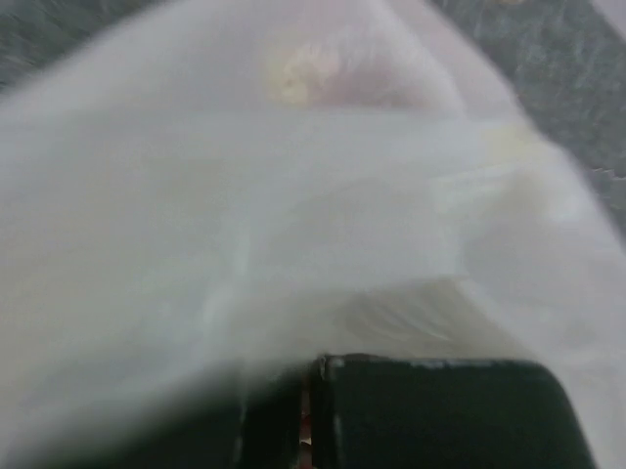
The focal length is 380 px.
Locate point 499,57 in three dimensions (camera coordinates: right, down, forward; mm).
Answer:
(127, -120, 255)

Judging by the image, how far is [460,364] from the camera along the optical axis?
0.111ft

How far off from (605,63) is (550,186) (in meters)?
0.10

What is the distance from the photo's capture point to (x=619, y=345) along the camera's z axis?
28.4 centimetres

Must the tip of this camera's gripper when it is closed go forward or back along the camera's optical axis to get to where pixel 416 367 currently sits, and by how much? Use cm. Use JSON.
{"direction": "back", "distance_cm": 11.6}

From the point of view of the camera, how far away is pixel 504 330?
0.27 meters

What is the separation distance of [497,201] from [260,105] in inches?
7.02

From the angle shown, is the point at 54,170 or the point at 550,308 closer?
the point at 54,170

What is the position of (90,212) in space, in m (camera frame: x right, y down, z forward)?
(-0.133, -0.014, 0.229)

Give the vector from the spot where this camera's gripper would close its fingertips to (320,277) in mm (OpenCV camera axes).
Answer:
(8, 7, 97)

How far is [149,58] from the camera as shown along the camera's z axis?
0.21m

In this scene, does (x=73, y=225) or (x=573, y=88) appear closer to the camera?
(x=73, y=225)

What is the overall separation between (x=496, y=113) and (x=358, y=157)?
0.11 metres

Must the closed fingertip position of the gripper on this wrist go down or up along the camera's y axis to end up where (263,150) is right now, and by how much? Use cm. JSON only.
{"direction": "up", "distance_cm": 7.5}

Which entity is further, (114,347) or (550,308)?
(550,308)

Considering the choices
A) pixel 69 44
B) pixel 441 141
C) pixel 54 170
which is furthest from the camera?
pixel 441 141

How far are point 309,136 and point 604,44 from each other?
0.23m

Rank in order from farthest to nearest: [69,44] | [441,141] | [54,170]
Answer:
[441,141]
[54,170]
[69,44]

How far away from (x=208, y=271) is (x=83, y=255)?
0.07 m

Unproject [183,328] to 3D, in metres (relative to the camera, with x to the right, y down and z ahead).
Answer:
(-0.079, 0.058, 0.236)

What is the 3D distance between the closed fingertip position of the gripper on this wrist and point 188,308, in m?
0.12

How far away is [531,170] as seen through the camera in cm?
27.4

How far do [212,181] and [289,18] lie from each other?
0.368ft

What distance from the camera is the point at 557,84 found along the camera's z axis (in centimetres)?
26.9

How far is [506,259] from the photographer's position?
0.27 metres

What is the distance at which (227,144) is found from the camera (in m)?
0.24

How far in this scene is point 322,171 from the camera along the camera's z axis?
251 mm
